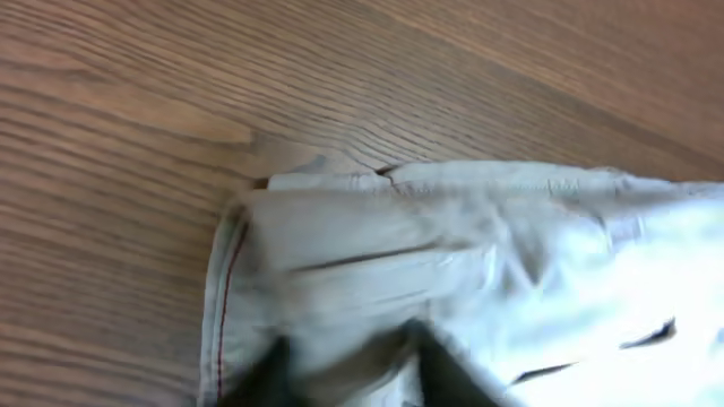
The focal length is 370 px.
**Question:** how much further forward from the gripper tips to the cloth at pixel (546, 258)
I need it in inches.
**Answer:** 4.0 in

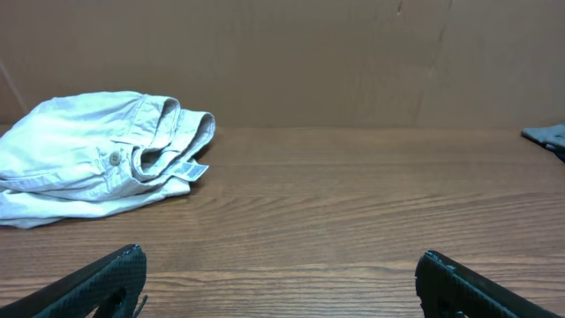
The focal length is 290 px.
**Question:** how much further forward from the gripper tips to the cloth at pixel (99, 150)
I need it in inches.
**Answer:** 10.6 in

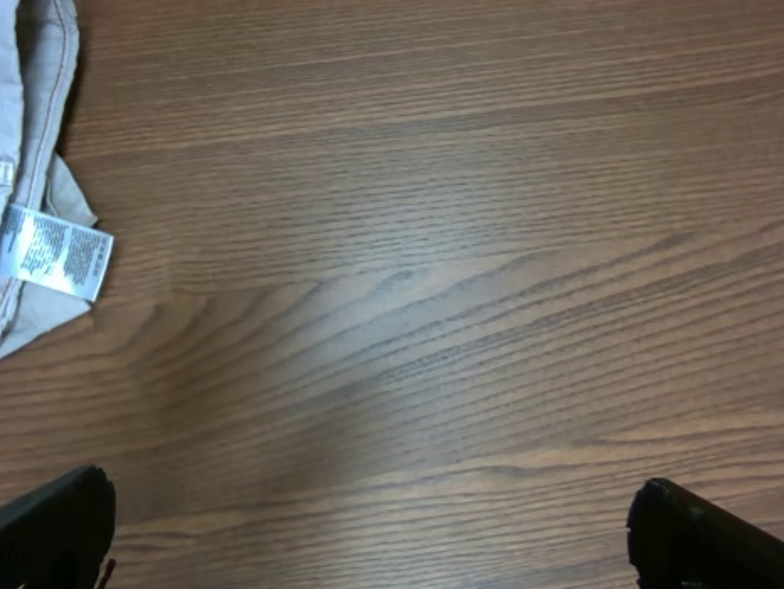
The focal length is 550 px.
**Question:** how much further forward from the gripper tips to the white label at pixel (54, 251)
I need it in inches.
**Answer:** 7.7 in

